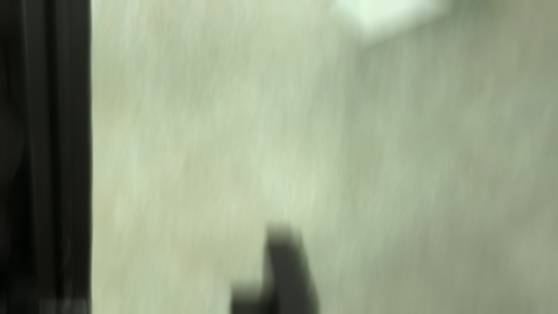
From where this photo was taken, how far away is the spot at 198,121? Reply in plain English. About 245 mm.
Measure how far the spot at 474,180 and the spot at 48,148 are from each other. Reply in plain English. That's roughly 158 mm.
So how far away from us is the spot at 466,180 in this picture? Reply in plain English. It's 287 mm away.
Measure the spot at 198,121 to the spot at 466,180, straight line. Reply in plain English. I get 108 mm.
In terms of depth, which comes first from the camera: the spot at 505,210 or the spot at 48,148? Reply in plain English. I'd say the spot at 48,148.
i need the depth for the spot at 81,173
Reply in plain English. It's about 243 mm away.
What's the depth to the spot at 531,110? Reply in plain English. 279 mm from the camera.
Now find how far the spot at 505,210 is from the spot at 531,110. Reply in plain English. It comes to 42 mm.
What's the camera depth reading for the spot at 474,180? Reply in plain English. About 288 mm from the camera.
